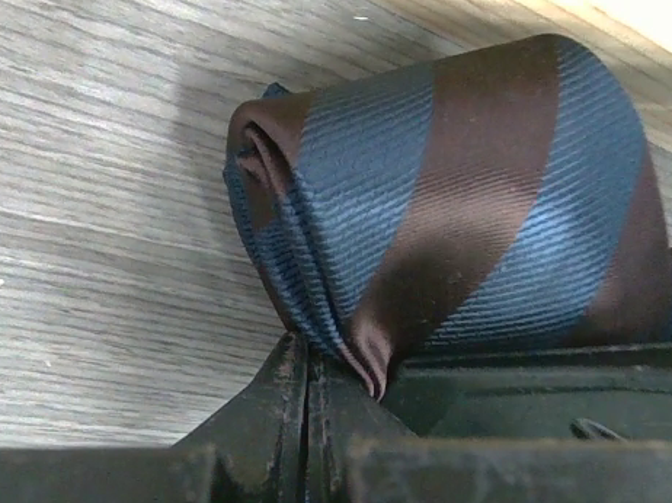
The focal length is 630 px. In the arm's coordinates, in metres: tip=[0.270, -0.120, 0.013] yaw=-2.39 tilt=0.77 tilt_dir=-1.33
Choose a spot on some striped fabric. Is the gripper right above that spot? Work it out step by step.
Striped fabric: at (441, 185)
Where the gripper would land: (302, 350)
Gap right in the image ≈ 0.005 m
Gap up in the image ≈ 0.042 m
Image right, in the arm's axes = (cos(yaw), sin(yaw)) = (cos(-2.39), sin(-2.39)) = (-0.731, -0.683)
Image up, in the arm's axes = (-sin(yaw), cos(yaw)) = (0.683, -0.731)
Move = gap right · image right + gap up · image up = 0.005 · (-0.731, -0.683) + 0.042 · (0.683, -0.731) = (0.025, -0.034) m
Target = tip + move = (0.270, -0.120) + (0.025, -0.034) = (0.295, -0.154) m
Distance to move = √(0.025² + (-0.034)²) = 0.042 m
Lined up (within 0.02 m)? 0.042 ≥ 0.02, so no
